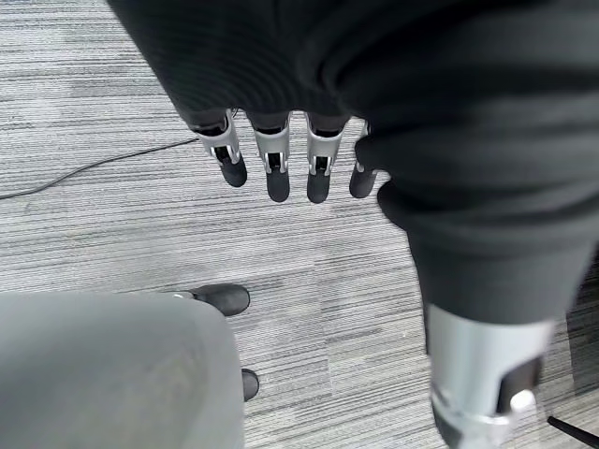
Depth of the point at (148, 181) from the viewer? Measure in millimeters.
Roughly 566 millimeters.
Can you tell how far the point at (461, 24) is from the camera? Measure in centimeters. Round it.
About 4 centimeters from the camera.
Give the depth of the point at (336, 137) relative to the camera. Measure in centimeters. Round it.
Around 14 centimeters.
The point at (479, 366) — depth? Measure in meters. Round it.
Estimated at 0.07 meters.
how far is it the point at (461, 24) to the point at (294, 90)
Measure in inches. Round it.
Roughly 2 inches.
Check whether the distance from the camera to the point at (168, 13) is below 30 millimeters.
no
